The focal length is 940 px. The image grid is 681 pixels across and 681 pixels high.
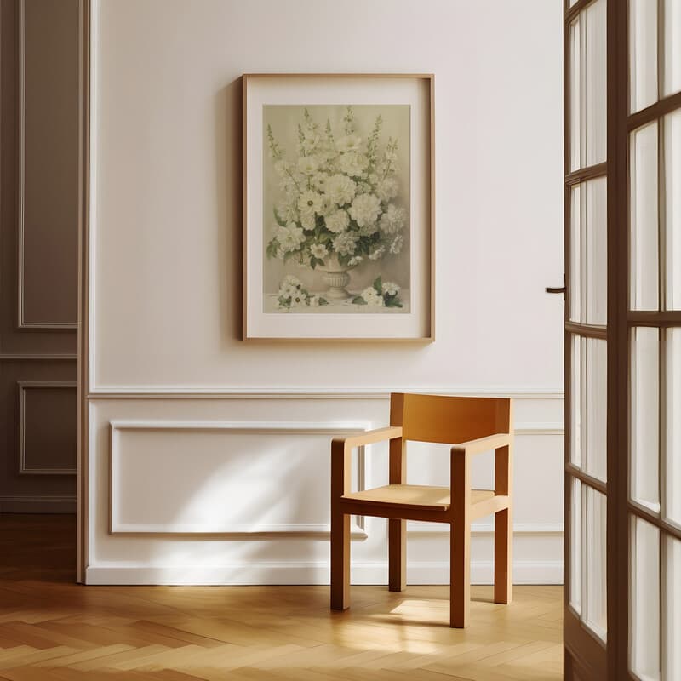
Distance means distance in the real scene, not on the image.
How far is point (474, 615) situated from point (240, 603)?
823 millimetres

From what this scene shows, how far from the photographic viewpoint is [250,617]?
10.4 ft

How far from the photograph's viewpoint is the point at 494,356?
3.65m

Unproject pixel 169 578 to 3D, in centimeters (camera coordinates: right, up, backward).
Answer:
(-65, -91, -361)

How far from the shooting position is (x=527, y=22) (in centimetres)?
362

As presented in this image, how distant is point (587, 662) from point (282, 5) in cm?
260

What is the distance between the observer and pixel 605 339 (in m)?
2.13

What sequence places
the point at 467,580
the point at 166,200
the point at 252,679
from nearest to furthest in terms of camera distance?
the point at 252,679 → the point at 467,580 → the point at 166,200

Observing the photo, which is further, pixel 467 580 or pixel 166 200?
pixel 166 200

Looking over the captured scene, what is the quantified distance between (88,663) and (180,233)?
163 cm

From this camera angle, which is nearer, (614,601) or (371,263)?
(614,601)

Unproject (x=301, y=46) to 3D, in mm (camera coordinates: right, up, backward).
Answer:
(-148, 1126, -3619)

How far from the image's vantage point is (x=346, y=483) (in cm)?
328

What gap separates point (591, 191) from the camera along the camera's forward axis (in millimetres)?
2260

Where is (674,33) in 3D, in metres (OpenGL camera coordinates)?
(0.60, 0.55, -1.71)

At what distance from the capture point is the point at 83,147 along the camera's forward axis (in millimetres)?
3594

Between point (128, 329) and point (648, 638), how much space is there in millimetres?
2361

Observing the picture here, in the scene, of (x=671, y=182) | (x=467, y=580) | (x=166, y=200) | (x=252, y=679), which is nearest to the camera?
(x=671, y=182)

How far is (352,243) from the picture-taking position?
11.9 ft

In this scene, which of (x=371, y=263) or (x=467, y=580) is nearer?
(x=467, y=580)

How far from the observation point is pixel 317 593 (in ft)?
11.4

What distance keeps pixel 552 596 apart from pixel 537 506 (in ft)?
1.16

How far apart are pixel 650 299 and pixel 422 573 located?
2058mm
